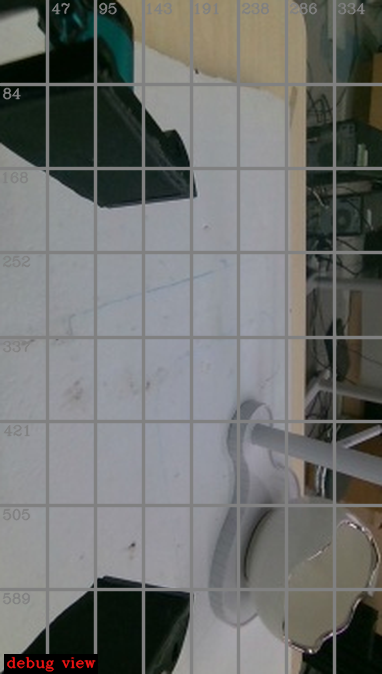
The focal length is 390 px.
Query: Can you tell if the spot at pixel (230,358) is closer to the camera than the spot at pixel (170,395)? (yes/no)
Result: no
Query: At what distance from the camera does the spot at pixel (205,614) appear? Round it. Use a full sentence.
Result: The range from the camera to the spot at pixel (205,614) is 36cm.
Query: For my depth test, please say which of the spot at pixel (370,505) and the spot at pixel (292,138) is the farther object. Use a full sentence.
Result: Comparing the spot at pixel (292,138) and the spot at pixel (370,505), the more distant object is the spot at pixel (370,505).
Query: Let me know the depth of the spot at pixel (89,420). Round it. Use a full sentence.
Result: Relative to the camera, the spot at pixel (89,420) sits at a depth of 23cm.
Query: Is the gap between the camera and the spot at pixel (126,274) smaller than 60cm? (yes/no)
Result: yes
